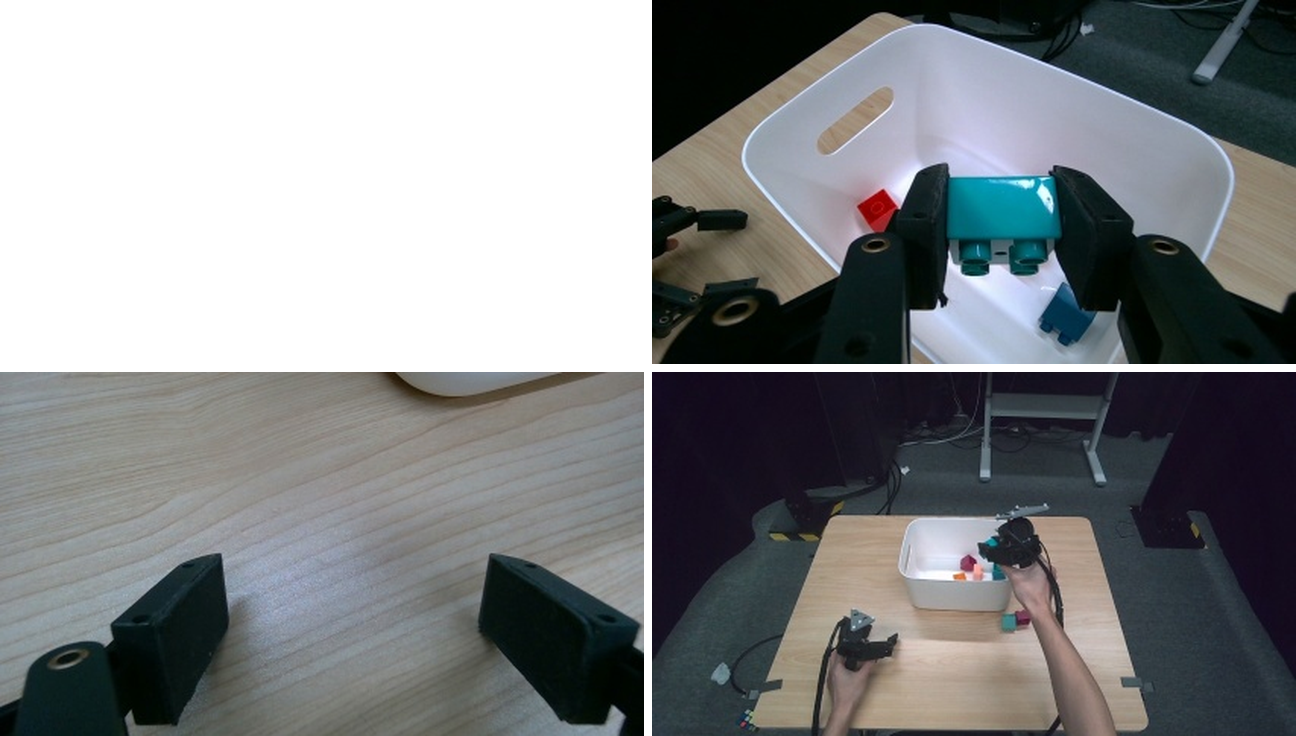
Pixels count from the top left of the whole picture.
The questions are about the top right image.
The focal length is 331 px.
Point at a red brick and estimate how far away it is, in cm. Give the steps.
Location: (879, 209)
Edge pixels: (866, 220), (894, 201)
Apparent span = sqrt((894 - 866)**2 + (220 - 201)**2) = 34 px
Real span ~ 3.3 cm
Depth = focal length * real span / apparent span = 331 * 3.3 / 34 = 32.1 cm
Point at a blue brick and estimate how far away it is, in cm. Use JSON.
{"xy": [1063, 313], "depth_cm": 25.2}
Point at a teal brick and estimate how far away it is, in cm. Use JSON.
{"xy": [1002, 209], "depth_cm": 9.8}
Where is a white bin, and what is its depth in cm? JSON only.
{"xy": [994, 84], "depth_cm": 27.1}
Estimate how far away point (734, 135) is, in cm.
43.5
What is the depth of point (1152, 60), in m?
1.416
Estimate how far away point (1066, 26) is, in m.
1.589
